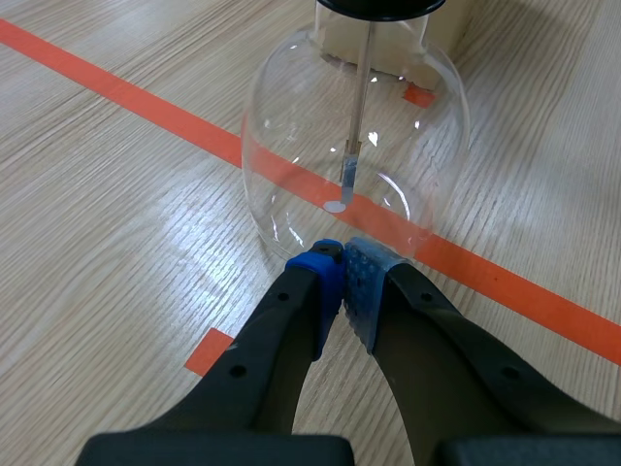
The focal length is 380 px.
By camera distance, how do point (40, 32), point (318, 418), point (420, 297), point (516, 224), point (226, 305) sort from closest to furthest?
point (420, 297), point (318, 418), point (226, 305), point (516, 224), point (40, 32)

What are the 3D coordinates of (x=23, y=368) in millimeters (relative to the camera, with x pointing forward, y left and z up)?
(159, 122, -54)

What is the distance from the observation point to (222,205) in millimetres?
208

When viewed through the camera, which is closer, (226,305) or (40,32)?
(226,305)

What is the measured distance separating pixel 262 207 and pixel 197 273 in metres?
0.049

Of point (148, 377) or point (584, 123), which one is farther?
point (584, 123)

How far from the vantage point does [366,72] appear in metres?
0.113

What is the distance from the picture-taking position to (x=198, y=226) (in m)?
0.200

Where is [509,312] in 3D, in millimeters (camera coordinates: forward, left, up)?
(181, -94, -34)

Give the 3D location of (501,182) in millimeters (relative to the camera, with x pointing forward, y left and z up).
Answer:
(225, -111, 35)

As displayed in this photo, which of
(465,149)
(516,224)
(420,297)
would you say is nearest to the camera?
(420,297)

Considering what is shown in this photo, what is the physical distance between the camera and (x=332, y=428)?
0.151m

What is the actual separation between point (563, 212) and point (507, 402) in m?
0.188

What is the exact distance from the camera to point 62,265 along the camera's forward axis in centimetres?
18.5

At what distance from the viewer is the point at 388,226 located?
204mm

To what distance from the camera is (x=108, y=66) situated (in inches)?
10.55

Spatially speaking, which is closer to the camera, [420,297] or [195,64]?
[420,297]

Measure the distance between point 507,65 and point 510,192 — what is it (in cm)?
13.0

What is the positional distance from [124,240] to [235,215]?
0.057 metres

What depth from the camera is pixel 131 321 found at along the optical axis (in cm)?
17.1

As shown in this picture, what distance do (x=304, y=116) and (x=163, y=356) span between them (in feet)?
0.546

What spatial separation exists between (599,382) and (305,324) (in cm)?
14.6

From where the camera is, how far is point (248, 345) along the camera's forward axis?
83 millimetres
